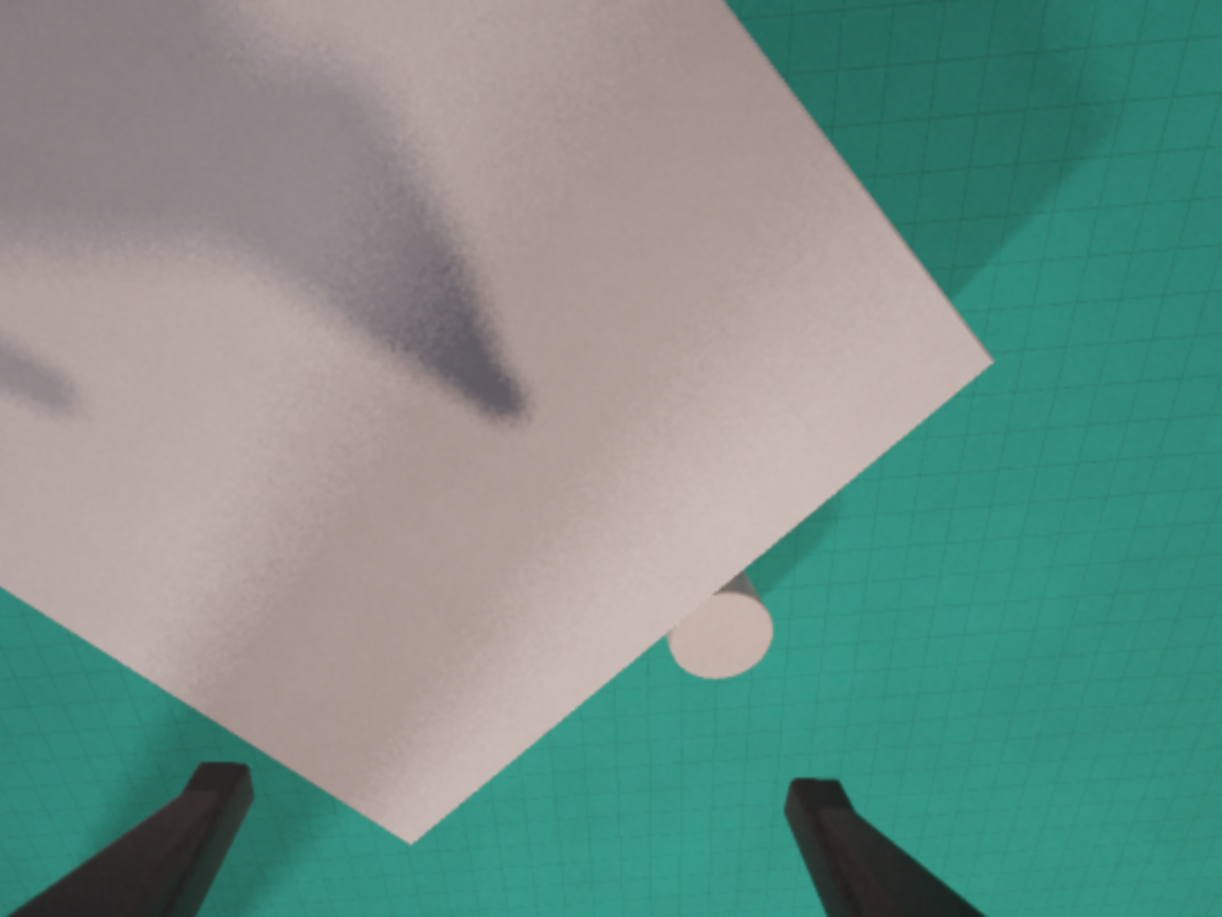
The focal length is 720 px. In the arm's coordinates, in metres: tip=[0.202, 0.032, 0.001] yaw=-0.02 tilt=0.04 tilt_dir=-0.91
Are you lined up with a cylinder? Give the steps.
Cylinder: at (724, 632)
Going straight down, the gripper lands at: (520, 555)
Offset right in the picture: about 0.060 m
Offset up in the picture: about -0.030 m
Picture right, in the arm's axes = (cos(yaw), sin(yaw)) = (cos(-0.02), sin(-0.02)) = (1.000, -0.020)
Picture up, in the arm's axes = (-sin(yaw), cos(yaw)) = (0.020, 1.000)
Move = offset right * picture right + offset up * picture up = 0.060 * (1.000, -0.020) + (-0.030) * (0.020, 1.000) = (0.059, -0.031) m
New position = tip + move = (0.202, 0.032) + (0.059, -0.031) = (0.261, 0.001) m
Length of the move = sqrt(0.059^2 + (-0.031)^2) = 0.067 m
Lined up (within 0.02 m)? 0.067 >= 0.02, so no
